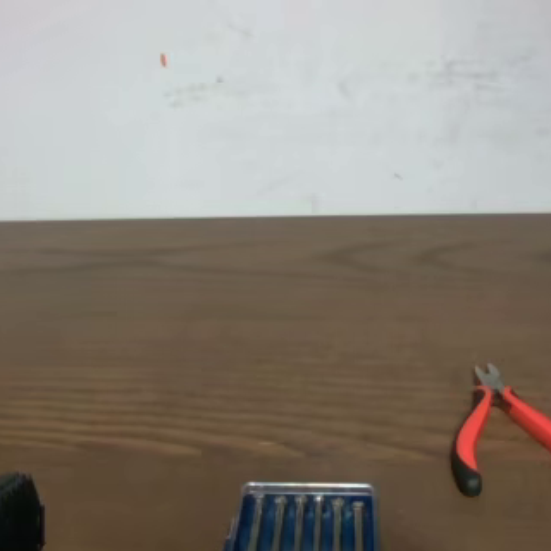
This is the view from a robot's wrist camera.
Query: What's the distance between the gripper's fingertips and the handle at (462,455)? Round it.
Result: 23 cm
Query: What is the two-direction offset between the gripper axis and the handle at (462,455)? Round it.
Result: right 8 cm / down 13 cm
